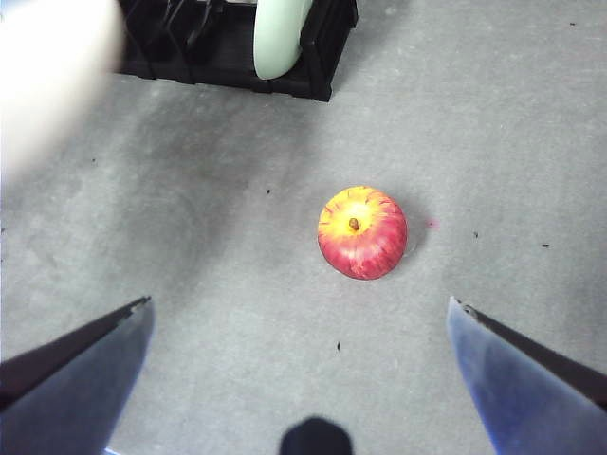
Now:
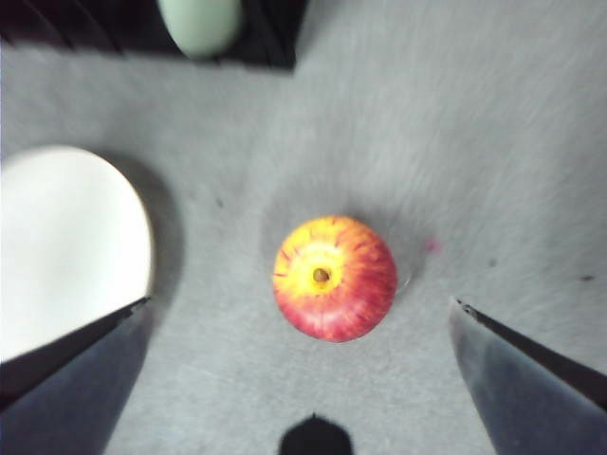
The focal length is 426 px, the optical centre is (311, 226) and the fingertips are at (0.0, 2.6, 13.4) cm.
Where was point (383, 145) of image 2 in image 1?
[396, 152]
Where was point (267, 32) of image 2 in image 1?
[316, 63]
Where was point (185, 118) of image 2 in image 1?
[242, 130]
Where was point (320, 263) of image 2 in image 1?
[354, 214]
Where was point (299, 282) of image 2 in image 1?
[338, 227]
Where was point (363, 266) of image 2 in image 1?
[386, 215]
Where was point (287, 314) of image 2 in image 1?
[328, 251]
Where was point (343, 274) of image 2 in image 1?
[371, 220]
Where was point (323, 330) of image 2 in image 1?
[356, 259]
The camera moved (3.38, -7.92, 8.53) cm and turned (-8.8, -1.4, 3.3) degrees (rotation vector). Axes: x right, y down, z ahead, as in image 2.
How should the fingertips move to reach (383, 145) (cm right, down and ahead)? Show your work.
In image 1: (396, 152)
Lens distortion: small
Corrected for the turn = (396, 152) rotated by (8.8, 1.4, -3.3) degrees = (404, 76)
Parallax in y = 76 - 145 = -69 px
Pixels from centre = 76 - 226 = -150 px
Depth = (focal length × move down - pixels from centre × move ahead) / parallax = (426 × (-7.92) - (-150) × 8.53) / (-69) = (-3373.92 - (-1279.5)) / (-69) = -2094.42 / (-69) = 30.4 cm
Right of the camera = (x - centre x) × depth / focal length = (383 - 311) × 30.4 / 426 = 5.1 cm
Down from the camera = (y - centre y) × depth / focal length = (145 - 226) × 30.4 / 426 = -5.8 cm
From the fingertips = (right, down, depth) - fingertips = (5.1, -5.8, 30.4) - (0.0, 2.6, 13.4) = (5.1, -8.4, 17.0) cm
Is that point where the fingertips would close? no
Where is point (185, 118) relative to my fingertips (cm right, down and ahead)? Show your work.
In image 1: (242, 130)
Lens distortion: small
Corrected for the turn = (242, 130) rotated by (8.8, 1.4, -3.3) degrees = (242, 63)
Parallax in x = 242 - 185 = 57 px
Pixels from centre = 242 - 311 = -69 px
Depth = (focal length × move right - pixels from centre × move ahead) / parallax = (426 × 3.38 - (-69) × 8.53) / 57 = (1439.88 - (-588.57)) / 57 = 2028.45 / 57 = 35.6 cm
Right of the camera = (x - centre x) × depth / focal length = (185 - 311) × 35.6 / 426 = -10.5 cm
Down from the camera = (y - centre y) × depth / focal length = (118 - 226) × 35.6 / 426 = -9.0 cm
From the fingertips = (right, down, depth) - fingertips = (-10.5, -9.0, 35.6) - (0.0, 2.6, 13.4) = (-10.5, -11.6, 22.2) cm
Is that point where the fingertips would close? no
